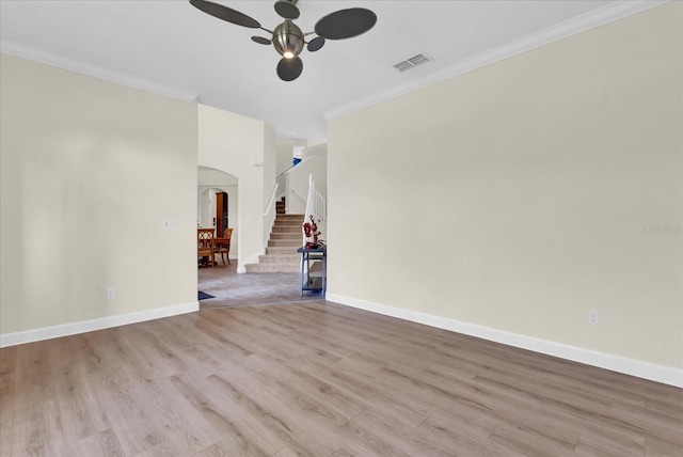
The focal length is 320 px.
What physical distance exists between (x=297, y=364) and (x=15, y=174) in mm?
3400

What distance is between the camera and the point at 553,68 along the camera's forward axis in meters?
2.95

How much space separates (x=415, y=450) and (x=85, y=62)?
15.7 feet

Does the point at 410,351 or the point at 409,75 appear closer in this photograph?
the point at 410,351

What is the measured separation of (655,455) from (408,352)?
1694 mm

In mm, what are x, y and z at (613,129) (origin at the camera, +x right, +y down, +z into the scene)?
(2269, -825, 2645)

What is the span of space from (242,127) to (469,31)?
6.16 m

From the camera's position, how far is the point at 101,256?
368 cm

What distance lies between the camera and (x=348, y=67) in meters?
3.67

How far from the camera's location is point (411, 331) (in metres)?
3.62

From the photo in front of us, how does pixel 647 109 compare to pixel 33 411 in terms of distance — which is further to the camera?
pixel 647 109

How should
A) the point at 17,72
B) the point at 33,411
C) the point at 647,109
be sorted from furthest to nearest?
the point at 17,72
the point at 647,109
the point at 33,411

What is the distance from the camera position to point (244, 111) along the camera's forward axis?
16.6ft

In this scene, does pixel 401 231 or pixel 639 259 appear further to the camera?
pixel 401 231

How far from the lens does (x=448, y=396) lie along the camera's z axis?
225 centimetres

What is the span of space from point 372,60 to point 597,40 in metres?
2.02

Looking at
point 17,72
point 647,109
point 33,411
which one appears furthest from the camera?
point 17,72

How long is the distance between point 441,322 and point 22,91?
16.8 feet

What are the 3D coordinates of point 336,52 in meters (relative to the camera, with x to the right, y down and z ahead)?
(-0.05, -1.85, 3.34)

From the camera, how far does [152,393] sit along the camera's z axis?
2.27 meters

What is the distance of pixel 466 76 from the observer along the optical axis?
139 inches

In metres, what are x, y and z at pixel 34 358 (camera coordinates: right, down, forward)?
(-2.78, 1.18, 2.87)

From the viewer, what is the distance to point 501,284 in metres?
3.26
